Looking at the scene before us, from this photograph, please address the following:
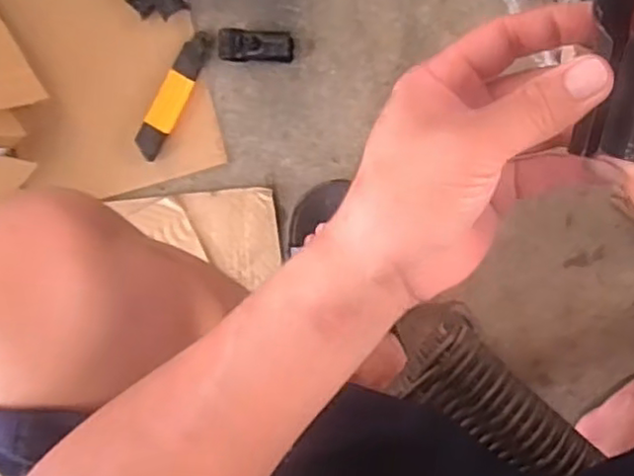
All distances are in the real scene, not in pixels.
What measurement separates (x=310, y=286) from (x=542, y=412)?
0.315 meters

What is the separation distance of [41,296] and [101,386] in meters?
0.058

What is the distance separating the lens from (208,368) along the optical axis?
0.308m

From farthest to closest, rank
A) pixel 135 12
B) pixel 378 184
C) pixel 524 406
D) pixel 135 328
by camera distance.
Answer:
pixel 135 12, pixel 524 406, pixel 135 328, pixel 378 184

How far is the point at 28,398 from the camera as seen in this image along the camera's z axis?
374 millimetres

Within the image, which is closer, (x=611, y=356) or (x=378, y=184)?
(x=378, y=184)

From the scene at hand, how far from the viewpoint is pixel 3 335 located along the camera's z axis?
360 millimetres

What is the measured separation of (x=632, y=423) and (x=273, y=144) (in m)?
0.461

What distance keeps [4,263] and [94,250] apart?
0.042 metres

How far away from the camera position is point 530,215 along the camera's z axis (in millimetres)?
696

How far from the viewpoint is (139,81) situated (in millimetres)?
778

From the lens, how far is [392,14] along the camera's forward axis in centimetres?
69.6

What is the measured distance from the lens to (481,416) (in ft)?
1.711

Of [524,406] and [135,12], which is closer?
[524,406]

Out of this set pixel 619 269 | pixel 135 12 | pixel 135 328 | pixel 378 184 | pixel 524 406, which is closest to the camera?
pixel 378 184

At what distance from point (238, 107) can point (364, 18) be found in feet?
0.569

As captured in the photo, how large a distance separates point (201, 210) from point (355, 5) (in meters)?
0.287

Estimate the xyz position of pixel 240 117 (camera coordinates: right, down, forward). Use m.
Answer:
(-0.083, -0.138, 0.758)

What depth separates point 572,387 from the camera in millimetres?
683

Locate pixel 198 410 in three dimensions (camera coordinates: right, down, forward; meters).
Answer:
(-0.051, 0.076, 0.309)

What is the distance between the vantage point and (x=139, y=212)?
79.5 centimetres

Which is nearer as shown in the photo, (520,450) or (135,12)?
(520,450)

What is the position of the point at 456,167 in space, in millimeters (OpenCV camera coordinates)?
(56, -28, 257)
